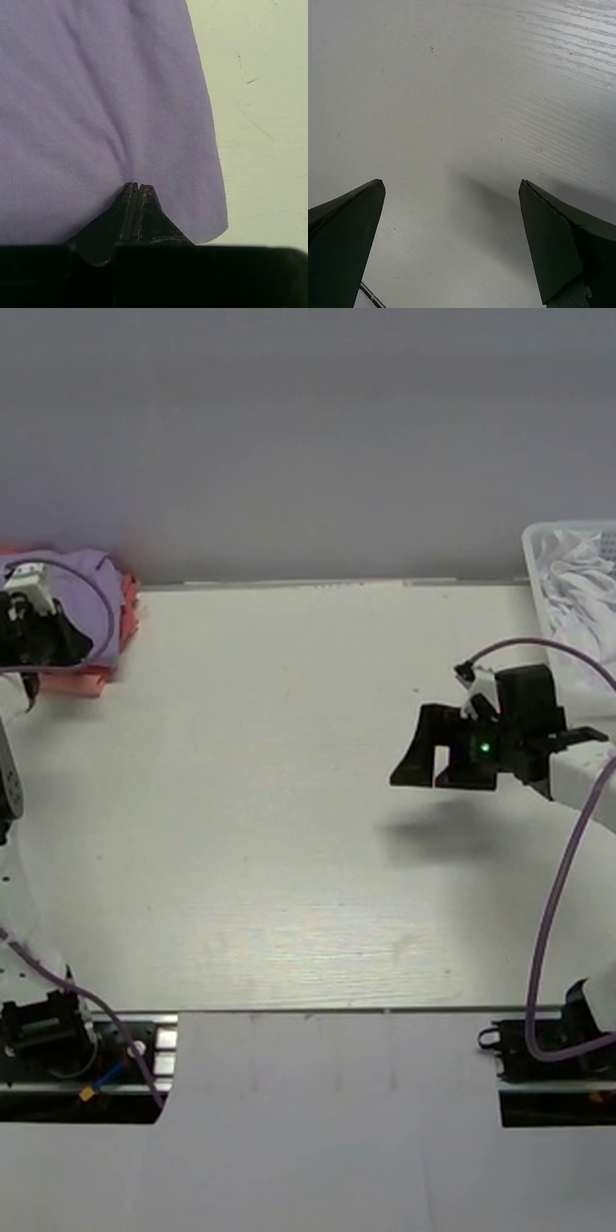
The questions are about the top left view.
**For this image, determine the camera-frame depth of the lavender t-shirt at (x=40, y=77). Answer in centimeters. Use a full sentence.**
The lavender t-shirt at (x=40, y=77) has a depth from the camera of 15.0 cm.

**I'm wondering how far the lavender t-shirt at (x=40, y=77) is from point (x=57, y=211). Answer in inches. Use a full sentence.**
The distance of point (x=57, y=211) from the lavender t-shirt at (x=40, y=77) is about 2.4 in.

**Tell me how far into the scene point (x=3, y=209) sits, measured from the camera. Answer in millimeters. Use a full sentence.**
Point (x=3, y=209) has a depth from the camera of 135 mm.

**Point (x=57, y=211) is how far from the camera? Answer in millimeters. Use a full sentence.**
The range from the camera to point (x=57, y=211) is 144 mm.

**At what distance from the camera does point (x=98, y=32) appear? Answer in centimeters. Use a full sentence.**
The z-distance from the camera to point (x=98, y=32) is 15.8 cm.

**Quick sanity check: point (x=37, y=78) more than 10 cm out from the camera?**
Yes

